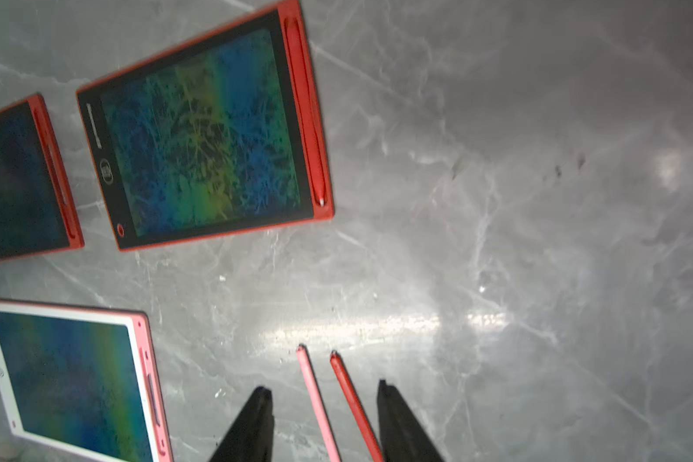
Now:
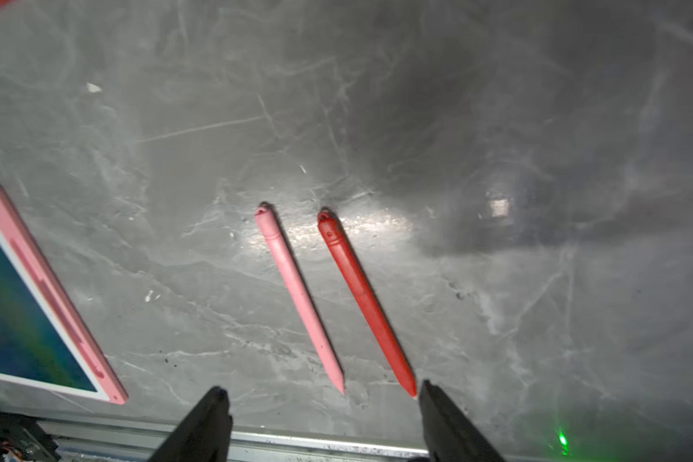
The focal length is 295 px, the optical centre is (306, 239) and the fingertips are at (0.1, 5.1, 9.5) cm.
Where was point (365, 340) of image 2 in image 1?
[355, 436]
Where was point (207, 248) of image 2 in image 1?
[264, 365]
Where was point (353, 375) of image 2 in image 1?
out of view
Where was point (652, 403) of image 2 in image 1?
out of view
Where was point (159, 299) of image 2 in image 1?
[224, 395]
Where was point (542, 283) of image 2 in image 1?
[452, 406]
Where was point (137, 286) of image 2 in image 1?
[212, 385]
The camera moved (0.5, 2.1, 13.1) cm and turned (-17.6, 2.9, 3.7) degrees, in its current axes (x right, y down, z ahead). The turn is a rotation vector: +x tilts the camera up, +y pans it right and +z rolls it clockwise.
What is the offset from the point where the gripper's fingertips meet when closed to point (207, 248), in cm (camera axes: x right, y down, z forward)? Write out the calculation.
Same point in image 1: (264, 365)
Lens distortion: small
With the camera's turn undone = (264, 365) rotated by (17.6, -2.9, -3.7) degrees = (257, 271)
Disparity in x = 257 − 207 = 50 px
Pixels from centre = 257 − 306 = -49 px
Depth = (focal length × move right − pixels from centre × move ahead) / disparity = (295 × 0.5 − (-49) × 13.1) / 50 = (147.5 − (-641.9)) / 50 = 789.4 / 50 = 15.8 cm
Right of the camera = (x − centre x) × depth / focal length = (207 − 306) × 15.8 / 295 = -5.3 cm
Down from the camera = (y − centre y) × depth / focal length = (248 − 239) × 15.8 / 295 = 0.5 cm
Offset = (right, down, depth) − fingertips = (-5.3, 0.5, 15.8) − (0.1, 5.1, 9.5) = (-5.4, -4.6, 6.3) cm
Is that point where the fingertips would close? no
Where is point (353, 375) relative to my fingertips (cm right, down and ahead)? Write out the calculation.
Same point in image 1: out of view, so can't triangulate
Estimated depth ≈ 17.7 cm
Right of the camera ≈ 2.8 cm
Down from the camera ≈ 7.6 cm
Offset = (right, down, depth) − fingertips = (2.8, 7.6, 17.7) − (0.1, 5.1, 9.5) = (2.7, 2.5, 8.2) cm
Is that point where the fingertips would close? no
